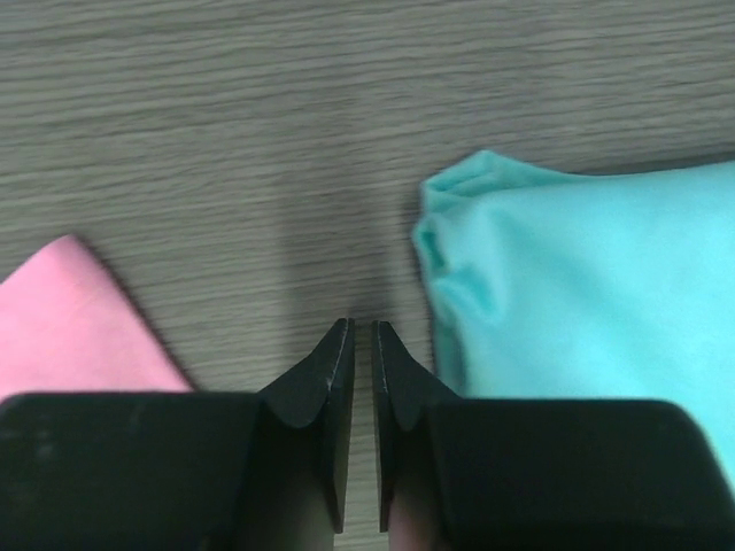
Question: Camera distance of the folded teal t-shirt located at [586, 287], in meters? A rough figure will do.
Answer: 0.13m.

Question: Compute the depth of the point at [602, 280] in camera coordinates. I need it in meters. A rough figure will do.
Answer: 0.13m.

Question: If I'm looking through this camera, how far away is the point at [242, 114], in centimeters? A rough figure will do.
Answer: 15cm.

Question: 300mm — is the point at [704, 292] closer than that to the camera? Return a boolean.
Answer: True

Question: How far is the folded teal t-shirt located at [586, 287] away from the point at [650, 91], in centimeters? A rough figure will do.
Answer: 7cm.

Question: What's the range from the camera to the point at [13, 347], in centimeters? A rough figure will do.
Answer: 15cm.

